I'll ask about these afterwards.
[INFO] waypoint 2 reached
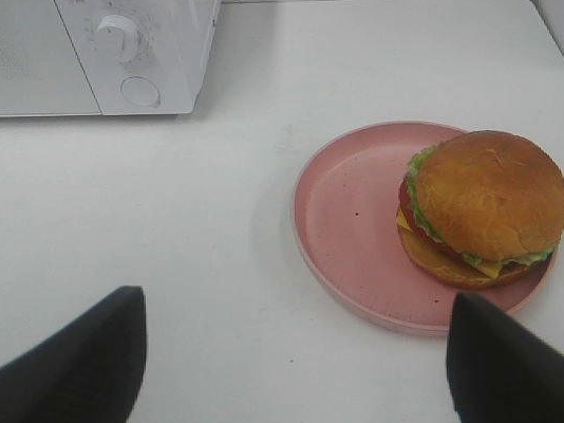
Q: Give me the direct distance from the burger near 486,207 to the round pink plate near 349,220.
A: ~123 mm.
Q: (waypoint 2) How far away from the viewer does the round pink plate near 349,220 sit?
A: ~422 mm.
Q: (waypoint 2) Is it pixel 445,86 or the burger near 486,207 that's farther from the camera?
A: Pixel 445,86.
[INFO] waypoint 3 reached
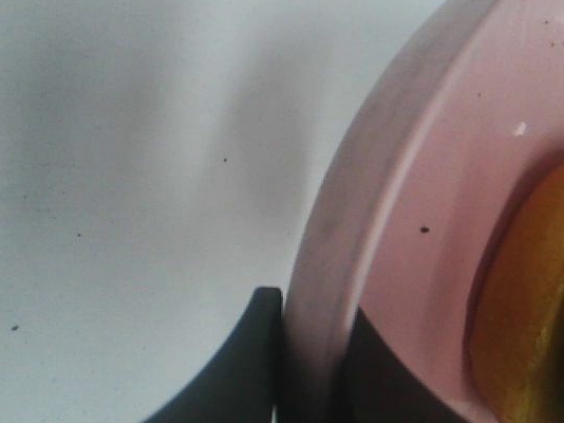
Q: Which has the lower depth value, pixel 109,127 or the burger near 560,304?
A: The burger near 560,304.
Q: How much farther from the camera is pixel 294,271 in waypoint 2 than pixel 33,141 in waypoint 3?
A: 241 mm.
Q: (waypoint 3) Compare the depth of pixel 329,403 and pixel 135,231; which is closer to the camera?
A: Pixel 329,403.
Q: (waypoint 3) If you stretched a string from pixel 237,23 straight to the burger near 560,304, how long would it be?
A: ~136 mm.
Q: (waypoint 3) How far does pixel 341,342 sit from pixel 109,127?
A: ~112 mm.
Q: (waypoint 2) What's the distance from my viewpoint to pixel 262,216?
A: ~433 mm.
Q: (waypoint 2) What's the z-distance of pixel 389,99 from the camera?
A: ~521 mm.
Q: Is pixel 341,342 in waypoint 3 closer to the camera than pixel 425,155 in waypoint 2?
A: Yes.
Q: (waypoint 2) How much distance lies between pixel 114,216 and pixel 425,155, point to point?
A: ~254 mm.
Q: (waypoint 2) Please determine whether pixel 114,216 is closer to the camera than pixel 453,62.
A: Yes.
